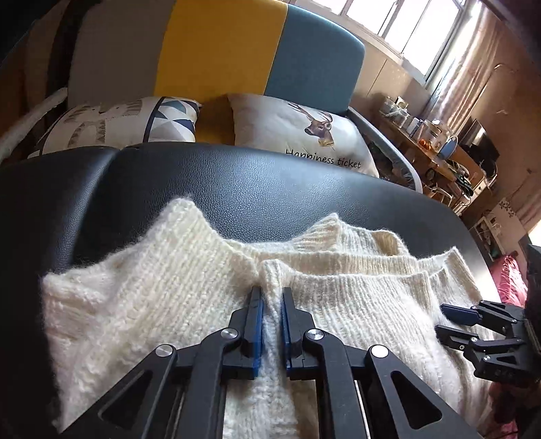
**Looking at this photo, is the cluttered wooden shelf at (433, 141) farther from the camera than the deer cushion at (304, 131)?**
yes

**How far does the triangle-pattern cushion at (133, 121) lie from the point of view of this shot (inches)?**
I'd estimate 14.9 in.

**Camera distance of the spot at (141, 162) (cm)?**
It's roughly 19.0 cm from the lens.

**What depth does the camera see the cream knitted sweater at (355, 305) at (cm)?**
Somewhere near 13.2 cm.

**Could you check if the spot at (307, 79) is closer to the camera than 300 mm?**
no

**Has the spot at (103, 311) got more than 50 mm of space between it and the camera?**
yes

